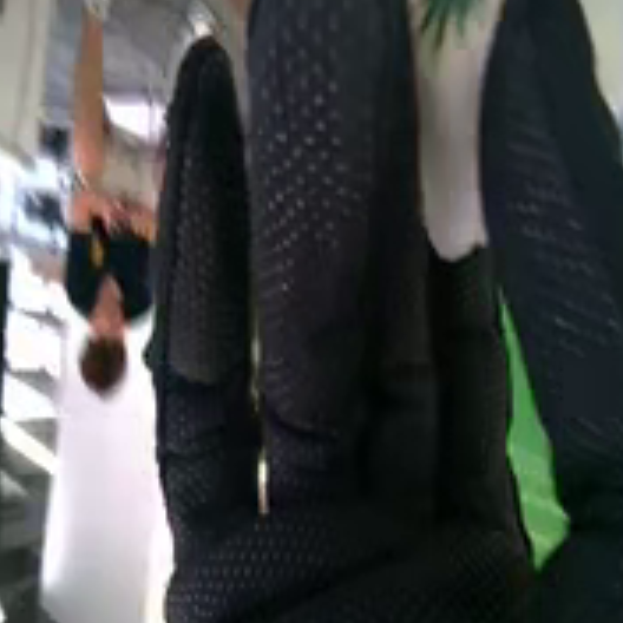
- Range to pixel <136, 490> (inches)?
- roughly 124 inches
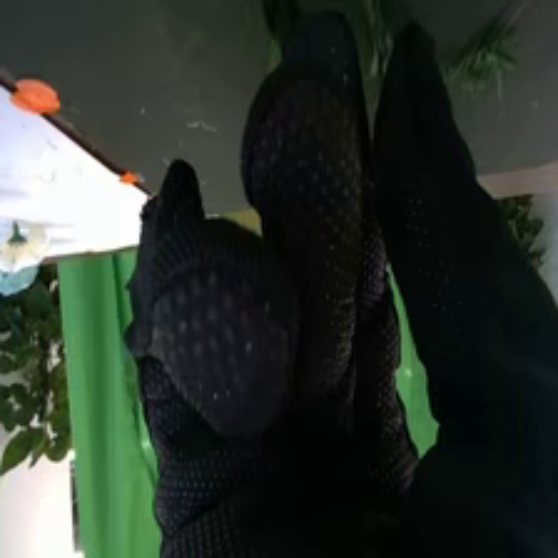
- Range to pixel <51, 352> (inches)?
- roughly 106 inches
